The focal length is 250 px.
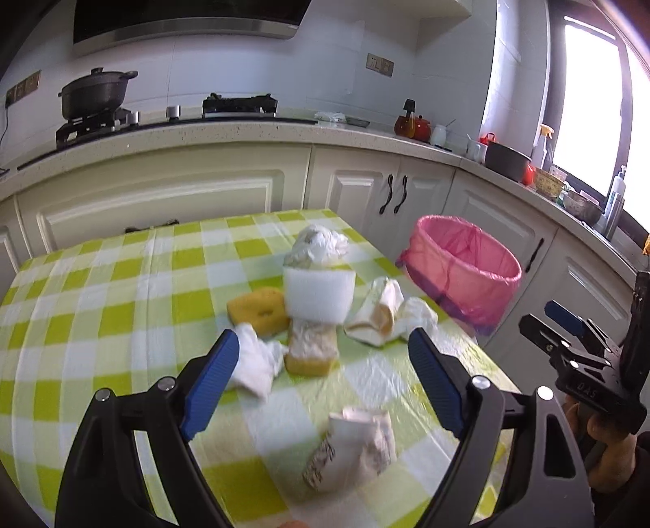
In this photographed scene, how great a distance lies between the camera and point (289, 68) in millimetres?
817

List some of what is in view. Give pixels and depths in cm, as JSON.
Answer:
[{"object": "yellow sponge", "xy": [258, 311], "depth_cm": 26.7}, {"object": "white foam block", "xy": [319, 295], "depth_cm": 25.6}, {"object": "bench", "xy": [122, 284], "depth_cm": 29.0}]

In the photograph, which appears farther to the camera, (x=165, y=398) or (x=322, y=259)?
(x=322, y=259)

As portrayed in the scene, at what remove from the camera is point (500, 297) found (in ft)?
1.124

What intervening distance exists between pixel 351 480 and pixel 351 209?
649 millimetres

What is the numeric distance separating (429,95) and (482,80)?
13.17 inches

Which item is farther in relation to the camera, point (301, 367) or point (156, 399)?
point (301, 367)

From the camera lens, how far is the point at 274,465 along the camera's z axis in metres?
0.161

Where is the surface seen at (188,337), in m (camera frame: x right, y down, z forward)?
(-0.156, 0.082, 0.252)

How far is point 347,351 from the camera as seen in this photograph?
10.94 inches

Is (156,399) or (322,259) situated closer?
(156,399)

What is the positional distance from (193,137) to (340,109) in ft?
2.979

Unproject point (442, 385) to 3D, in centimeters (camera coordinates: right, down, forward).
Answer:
(4.5, 4.4, 7.9)

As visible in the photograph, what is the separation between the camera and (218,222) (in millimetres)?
479

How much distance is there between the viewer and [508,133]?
0.946 metres

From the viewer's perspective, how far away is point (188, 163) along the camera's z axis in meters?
0.415

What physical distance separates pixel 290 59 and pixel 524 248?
1.161 metres

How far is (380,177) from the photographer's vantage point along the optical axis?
67.9cm
